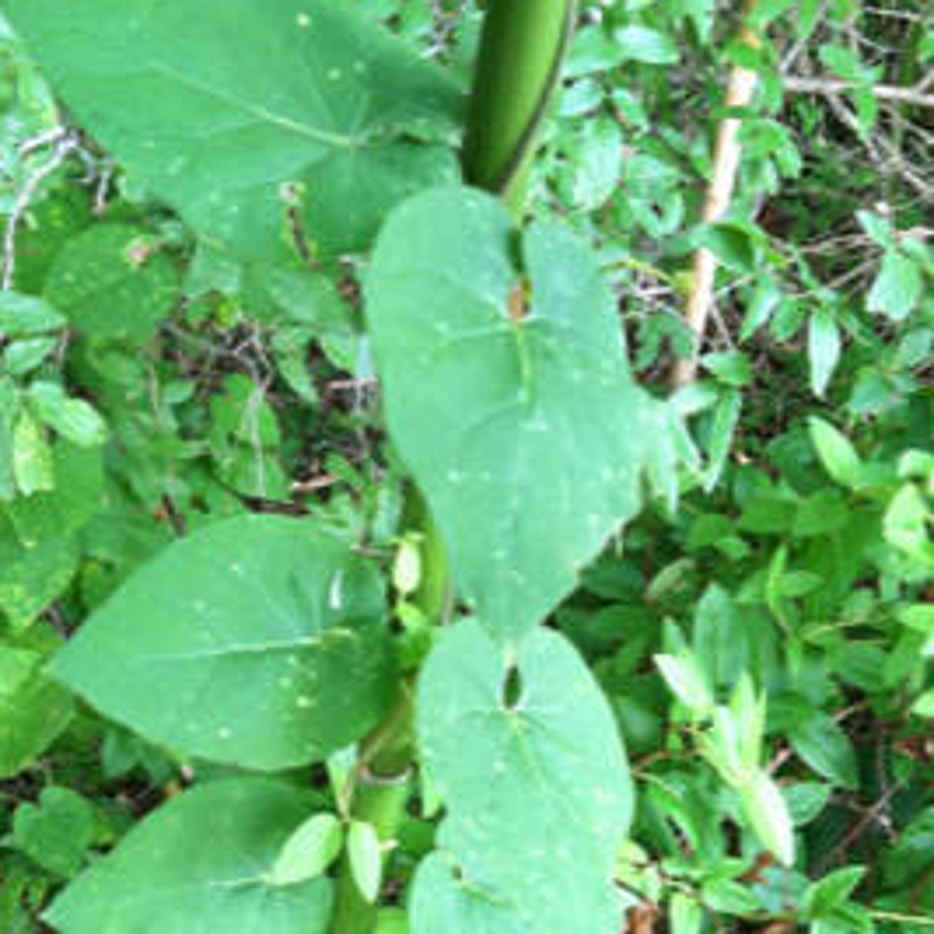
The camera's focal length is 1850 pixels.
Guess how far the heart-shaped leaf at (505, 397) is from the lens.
approximately 0.383 metres

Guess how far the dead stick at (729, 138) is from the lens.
approximately 0.793 metres

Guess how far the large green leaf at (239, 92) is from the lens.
approximately 0.414 metres

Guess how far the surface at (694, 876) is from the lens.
approximately 0.654 metres

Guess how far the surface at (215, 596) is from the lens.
approximately 0.466 metres

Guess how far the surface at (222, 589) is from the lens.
approximately 0.467 metres

